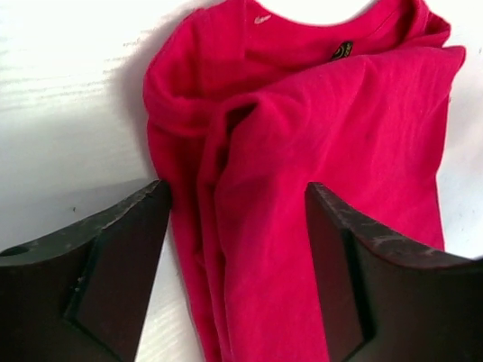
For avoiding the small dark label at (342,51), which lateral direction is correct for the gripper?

left

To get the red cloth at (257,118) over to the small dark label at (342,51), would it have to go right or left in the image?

right

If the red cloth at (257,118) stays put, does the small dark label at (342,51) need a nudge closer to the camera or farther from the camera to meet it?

closer

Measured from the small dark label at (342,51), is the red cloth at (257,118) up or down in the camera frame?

down

